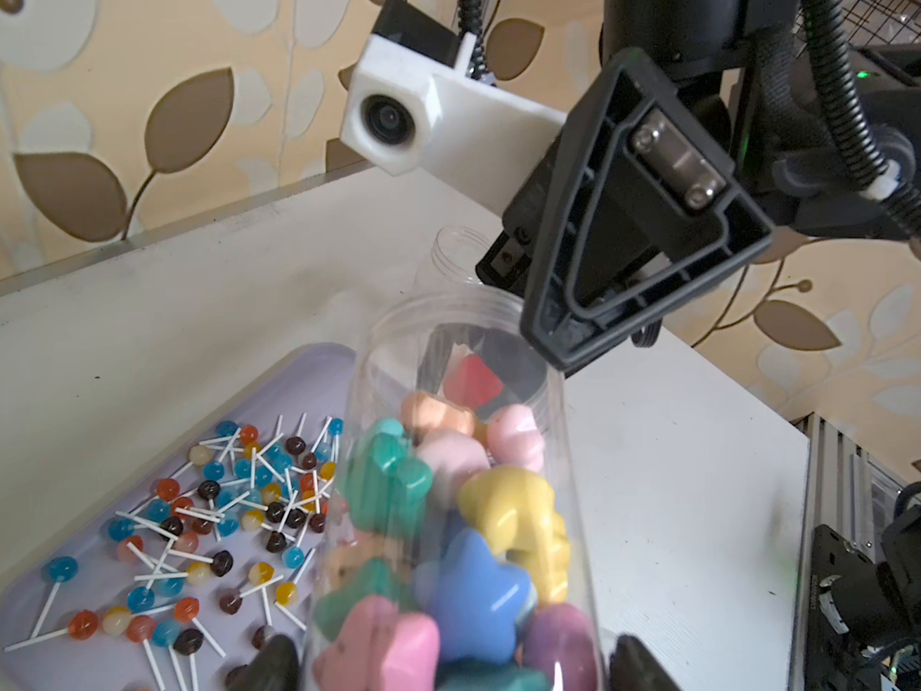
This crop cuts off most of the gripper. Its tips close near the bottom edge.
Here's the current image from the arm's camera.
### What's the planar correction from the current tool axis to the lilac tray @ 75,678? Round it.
To point right at the lilac tray @ 75,678, I need to shift 22 centimetres to the left and 17 centimetres down.

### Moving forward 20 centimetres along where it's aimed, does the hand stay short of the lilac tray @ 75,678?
nope

